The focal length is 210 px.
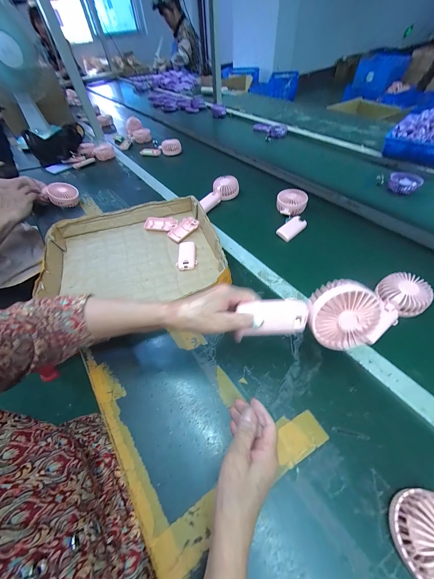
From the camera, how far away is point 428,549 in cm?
22.3

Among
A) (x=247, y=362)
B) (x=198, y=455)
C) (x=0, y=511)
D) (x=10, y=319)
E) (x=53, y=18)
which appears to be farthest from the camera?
(x=53, y=18)

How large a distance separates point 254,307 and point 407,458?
11.97 inches

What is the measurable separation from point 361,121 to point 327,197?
929mm

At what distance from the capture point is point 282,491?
0.29 meters

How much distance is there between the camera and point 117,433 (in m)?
0.34

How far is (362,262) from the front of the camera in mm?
620

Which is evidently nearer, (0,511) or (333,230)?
(0,511)

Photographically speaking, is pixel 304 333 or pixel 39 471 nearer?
pixel 39 471

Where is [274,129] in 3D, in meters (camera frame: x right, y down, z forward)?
(0.305, -0.845, 1.135)

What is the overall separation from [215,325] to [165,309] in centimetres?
7.1

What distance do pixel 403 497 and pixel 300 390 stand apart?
0.16 m

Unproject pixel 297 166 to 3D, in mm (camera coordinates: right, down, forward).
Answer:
(391, -599, 1047)

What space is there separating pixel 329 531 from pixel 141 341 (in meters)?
0.39

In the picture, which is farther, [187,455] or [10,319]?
[187,455]

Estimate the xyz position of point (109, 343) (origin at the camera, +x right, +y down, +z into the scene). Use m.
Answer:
(-0.216, 0.109, 0.431)

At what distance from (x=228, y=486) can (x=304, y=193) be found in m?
0.71

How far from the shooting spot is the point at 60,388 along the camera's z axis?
1.13m

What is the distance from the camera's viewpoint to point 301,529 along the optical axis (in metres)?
0.27

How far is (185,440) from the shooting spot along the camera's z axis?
0.33m

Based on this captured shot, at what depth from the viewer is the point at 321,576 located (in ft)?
0.79

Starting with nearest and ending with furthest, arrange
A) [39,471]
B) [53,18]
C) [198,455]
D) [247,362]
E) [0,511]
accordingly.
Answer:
[0,511] < [39,471] < [198,455] < [247,362] < [53,18]

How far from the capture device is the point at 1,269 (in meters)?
0.72
